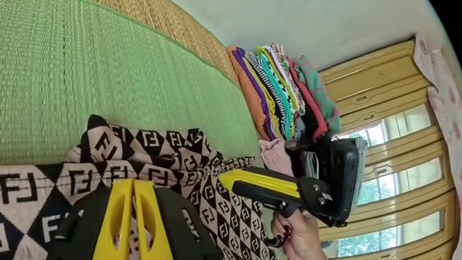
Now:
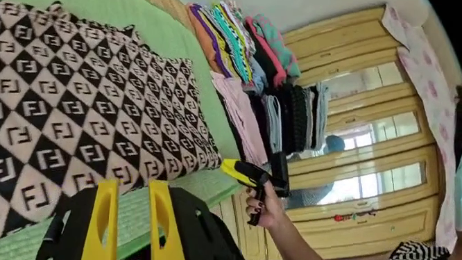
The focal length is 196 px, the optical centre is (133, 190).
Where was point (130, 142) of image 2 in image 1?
out of view
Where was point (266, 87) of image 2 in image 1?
[303, 138]
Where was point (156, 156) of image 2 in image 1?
out of view
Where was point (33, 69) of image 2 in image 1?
out of view
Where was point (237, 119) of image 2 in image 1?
hidden
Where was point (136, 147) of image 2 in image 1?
out of view
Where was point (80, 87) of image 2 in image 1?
out of view
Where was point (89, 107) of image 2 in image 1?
out of view
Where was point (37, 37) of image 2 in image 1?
hidden
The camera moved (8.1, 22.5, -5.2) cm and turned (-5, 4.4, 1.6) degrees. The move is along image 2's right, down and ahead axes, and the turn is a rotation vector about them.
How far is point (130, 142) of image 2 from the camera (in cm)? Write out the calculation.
Same point in image 1: out of view, so can't triangulate
Depth ≈ 24.4 cm
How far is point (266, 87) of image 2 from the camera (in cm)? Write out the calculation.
Same point in image 1: (303, 138)
Lens distortion: too large to triangulate
Depth ≈ 88.1 cm
